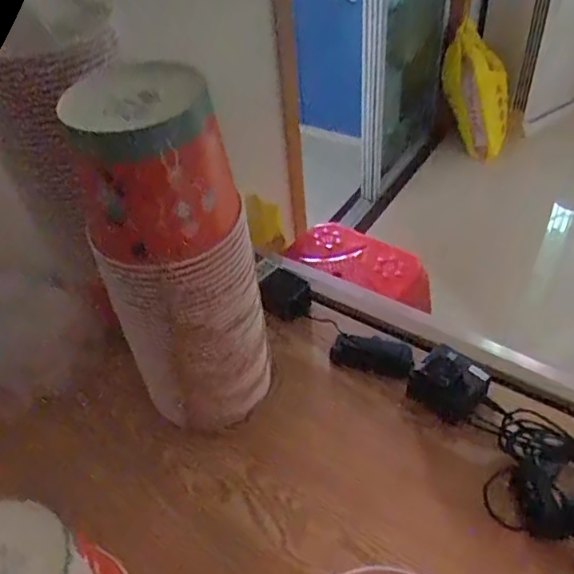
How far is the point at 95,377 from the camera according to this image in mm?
753

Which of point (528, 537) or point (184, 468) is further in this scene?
point (184, 468)

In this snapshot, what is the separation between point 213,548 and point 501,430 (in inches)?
14.05

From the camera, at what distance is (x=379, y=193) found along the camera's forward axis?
8.392 ft

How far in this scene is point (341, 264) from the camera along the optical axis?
1.229 m

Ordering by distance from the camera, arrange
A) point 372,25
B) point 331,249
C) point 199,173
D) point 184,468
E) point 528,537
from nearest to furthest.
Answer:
point 199,173 → point 528,537 → point 184,468 → point 331,249 → point 372,25

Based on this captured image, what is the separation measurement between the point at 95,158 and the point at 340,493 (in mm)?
461

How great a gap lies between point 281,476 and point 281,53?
1040 mm

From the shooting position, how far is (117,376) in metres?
0.745

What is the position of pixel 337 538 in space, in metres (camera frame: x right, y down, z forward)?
(0.056, 0.277, 0.623)

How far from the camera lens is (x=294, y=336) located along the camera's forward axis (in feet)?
2.688

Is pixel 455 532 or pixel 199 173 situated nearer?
pixel 199 173

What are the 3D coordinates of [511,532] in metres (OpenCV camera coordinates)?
(0.242, 0.265, 0.612)

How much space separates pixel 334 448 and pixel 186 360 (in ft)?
0.741

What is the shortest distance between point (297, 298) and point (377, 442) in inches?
9.21

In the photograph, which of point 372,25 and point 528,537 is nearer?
point 528,537

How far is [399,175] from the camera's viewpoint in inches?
94.72

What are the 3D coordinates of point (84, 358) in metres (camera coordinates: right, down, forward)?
(-0.274, 0.097, 0.767)

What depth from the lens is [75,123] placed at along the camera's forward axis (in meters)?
0.469

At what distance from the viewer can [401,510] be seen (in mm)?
655

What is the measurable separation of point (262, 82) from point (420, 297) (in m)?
0.675

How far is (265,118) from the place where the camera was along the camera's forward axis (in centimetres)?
154.9

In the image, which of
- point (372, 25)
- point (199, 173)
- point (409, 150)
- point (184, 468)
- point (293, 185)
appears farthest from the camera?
point (409, 150)
